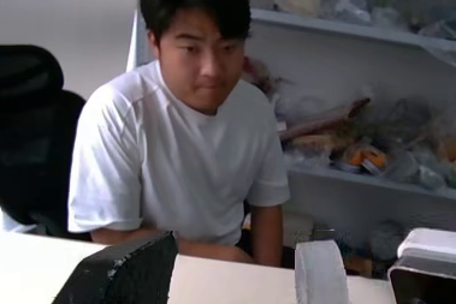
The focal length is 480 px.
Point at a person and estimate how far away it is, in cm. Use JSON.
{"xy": [179, 152], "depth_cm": 93.6}
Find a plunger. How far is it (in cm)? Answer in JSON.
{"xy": [324, 303], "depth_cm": 9.7}
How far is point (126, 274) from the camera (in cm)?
7.7
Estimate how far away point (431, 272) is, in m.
0.188
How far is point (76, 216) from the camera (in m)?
0.918
